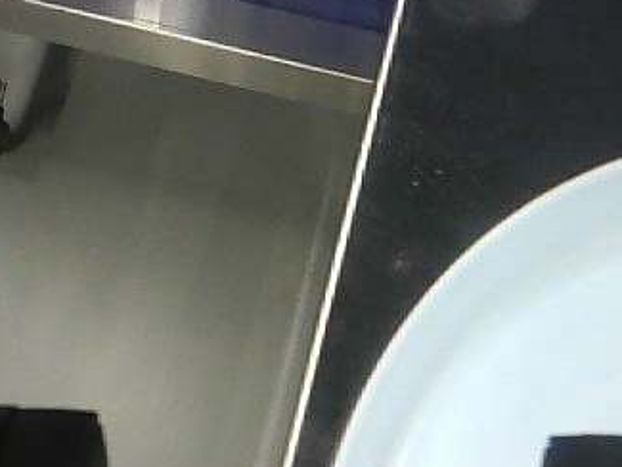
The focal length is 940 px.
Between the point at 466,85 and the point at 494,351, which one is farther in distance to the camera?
the point at 466,85

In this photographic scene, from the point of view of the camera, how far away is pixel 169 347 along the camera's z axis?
40.16 inches

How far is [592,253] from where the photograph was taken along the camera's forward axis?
0.638 feet

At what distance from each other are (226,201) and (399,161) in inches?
34.42

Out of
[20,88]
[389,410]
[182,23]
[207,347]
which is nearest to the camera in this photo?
[389,410]

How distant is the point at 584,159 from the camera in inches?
8.40

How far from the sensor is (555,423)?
191 mm

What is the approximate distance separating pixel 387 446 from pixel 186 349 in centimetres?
85.6

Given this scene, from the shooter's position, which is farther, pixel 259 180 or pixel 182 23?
pixel 259 180

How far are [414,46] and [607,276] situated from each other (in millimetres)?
68

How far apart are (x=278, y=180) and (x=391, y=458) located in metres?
0.912

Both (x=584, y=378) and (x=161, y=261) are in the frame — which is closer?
(x=584, y=378)

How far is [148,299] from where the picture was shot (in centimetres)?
103.9

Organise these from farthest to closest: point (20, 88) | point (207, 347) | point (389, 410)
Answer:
1. point (20, 88)
2. point (207, 347)
3. point (389, 410)

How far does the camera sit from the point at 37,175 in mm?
1092

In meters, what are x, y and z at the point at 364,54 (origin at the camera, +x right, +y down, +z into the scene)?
(0.037, -0.124, 0.658)

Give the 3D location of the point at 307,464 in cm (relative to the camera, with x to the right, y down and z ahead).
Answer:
(-0.1, 4.7, 19.2)

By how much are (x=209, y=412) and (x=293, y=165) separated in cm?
29.7

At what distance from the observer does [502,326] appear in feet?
0.628

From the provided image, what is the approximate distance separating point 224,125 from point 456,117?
913 mm

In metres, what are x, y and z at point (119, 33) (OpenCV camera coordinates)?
(-0.137, -0.143, 0.684)

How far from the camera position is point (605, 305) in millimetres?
197

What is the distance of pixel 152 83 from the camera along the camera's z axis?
113.3cm
